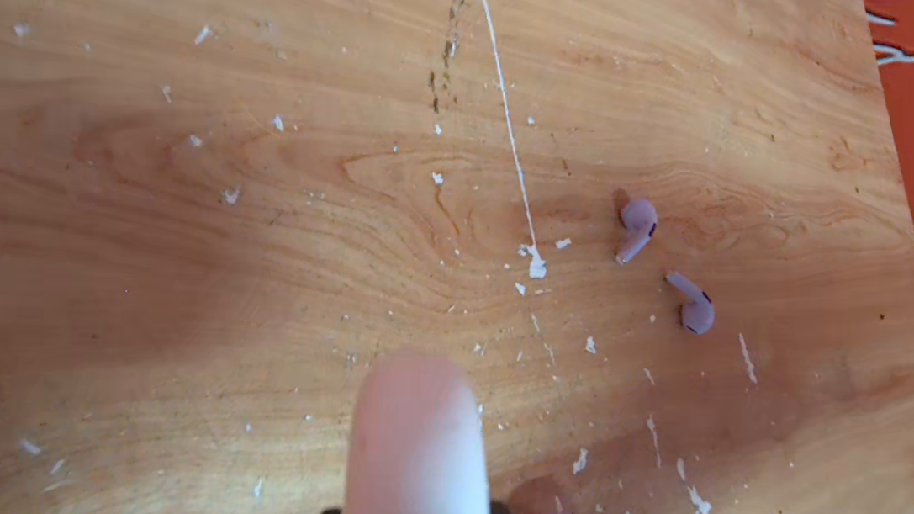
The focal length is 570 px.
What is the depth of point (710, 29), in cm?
37.3
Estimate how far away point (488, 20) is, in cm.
24.8
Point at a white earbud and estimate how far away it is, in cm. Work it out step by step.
Position in the image: (699, 307)
Edge pixels: (683, 276), (704, 333)
Size in the image = sqrt((704 - 683)**2 + (333 - 276)**2) = 61 px
Physical size ~ 2.9 cm
Distance = focal length * physical size / size in the image = 570 * 2.9 / 61 = 27.1 cm
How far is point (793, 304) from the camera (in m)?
0.370
